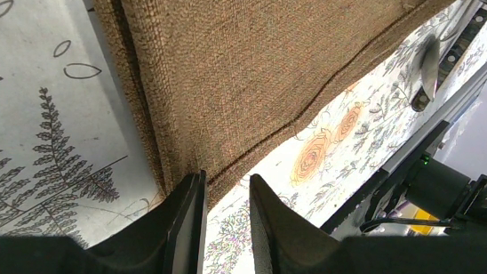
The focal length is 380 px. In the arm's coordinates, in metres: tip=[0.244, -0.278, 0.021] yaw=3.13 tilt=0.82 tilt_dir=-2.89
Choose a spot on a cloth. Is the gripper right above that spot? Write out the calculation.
Cloth: pixel (258, 4)
Spot straight below the gripper: (210, 167)
Offset right in the image ≈ 0.022 m
Offset up in the image ≈ 0.060 m
Image right, in the arm's axes = (cos(yaw), sin(yaw)) = (cos(3.13), sin(3.13)) = (-1.000, 0.012)
Image up, in the arm's axes = (-sin(yaw), cos(yaw)) = (-0.012, -1.000)
Move = offset right * image right + offset up * image up = 0.022 * (-1.000, 0.012) + 0.060 * (-0.012, -1.000) = (-0.023, -0.060) m
New position = tip + move = (0.244, -0.278) + (-0.023, -0.060) = (0.221, -0.338) m
Length of the move = sqrt((-0.023)^2 + (-0.060)^2) = 0.064 m
Lined up (within 0.02 m)? 0.064 >= 0.02, so no
